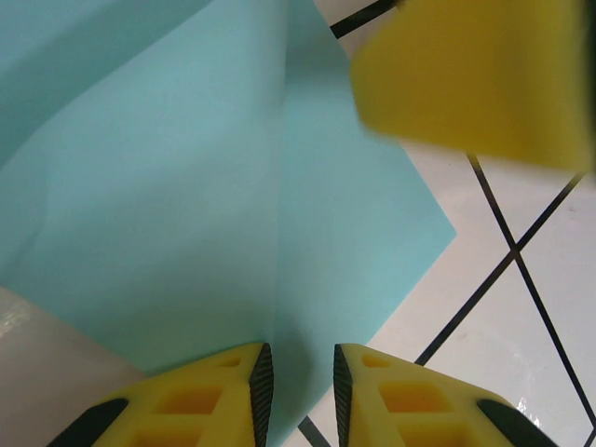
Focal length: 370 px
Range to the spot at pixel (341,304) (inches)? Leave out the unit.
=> 4.2
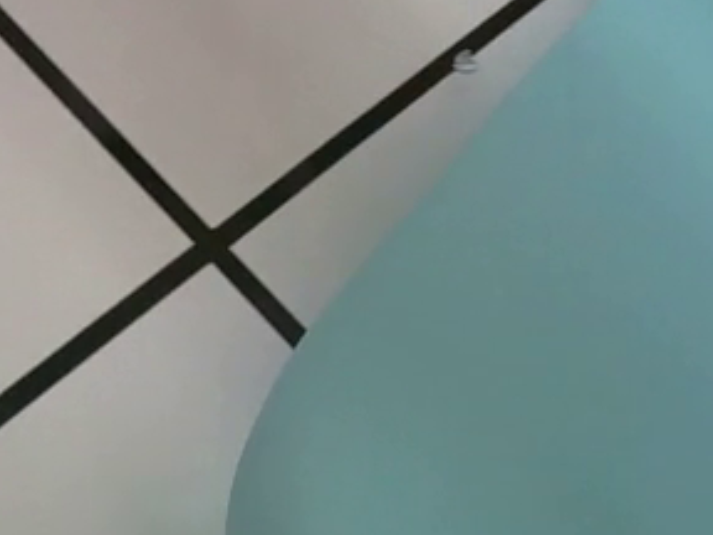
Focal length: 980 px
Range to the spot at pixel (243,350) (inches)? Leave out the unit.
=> 5.8
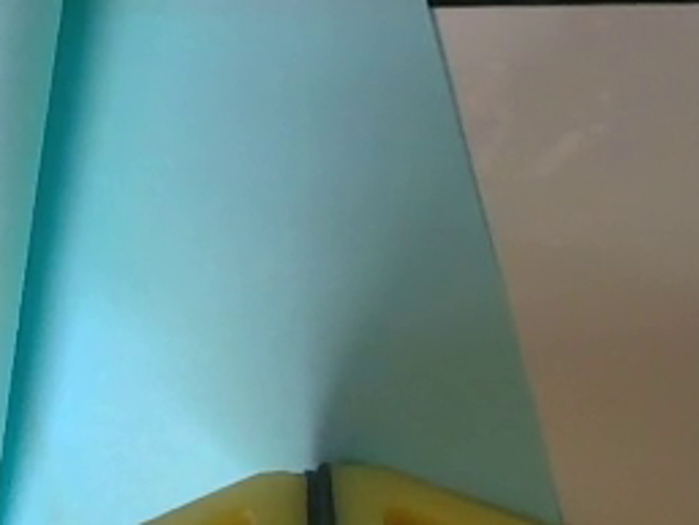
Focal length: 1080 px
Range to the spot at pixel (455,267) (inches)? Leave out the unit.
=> 3.0
